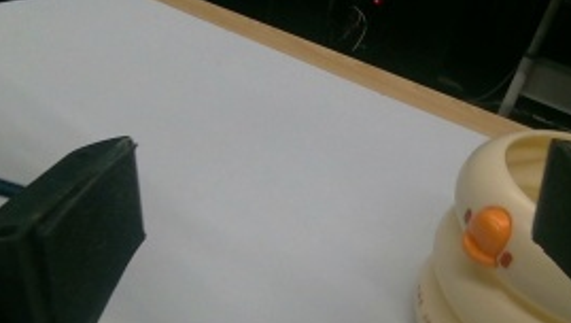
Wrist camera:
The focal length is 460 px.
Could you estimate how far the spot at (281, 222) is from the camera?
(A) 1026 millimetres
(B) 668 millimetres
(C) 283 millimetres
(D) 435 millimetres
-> (C) 283 millimetres
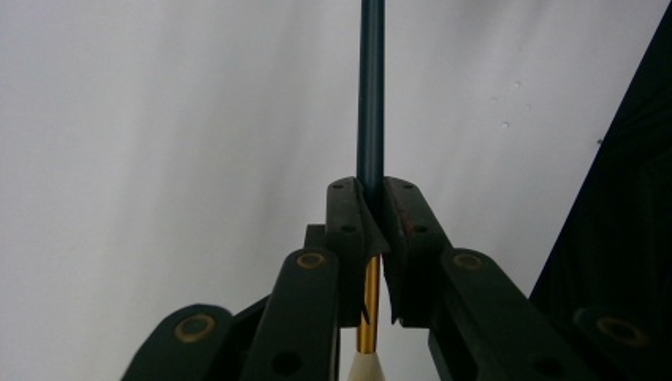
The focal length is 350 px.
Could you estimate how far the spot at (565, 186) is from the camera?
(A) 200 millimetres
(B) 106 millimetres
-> (A) 200 millimetres
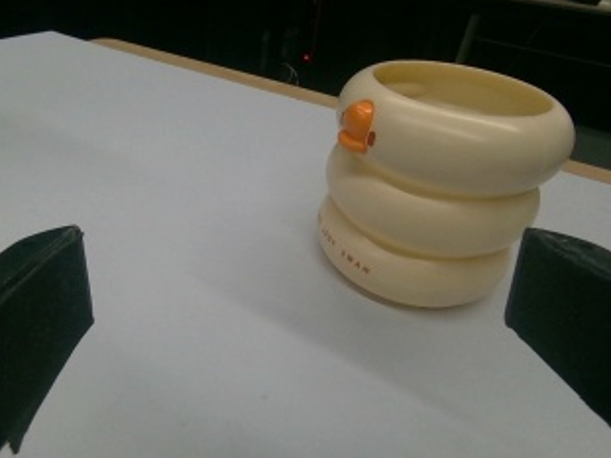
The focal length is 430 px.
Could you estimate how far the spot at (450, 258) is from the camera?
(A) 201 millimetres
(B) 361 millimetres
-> (A) 201 millimetres
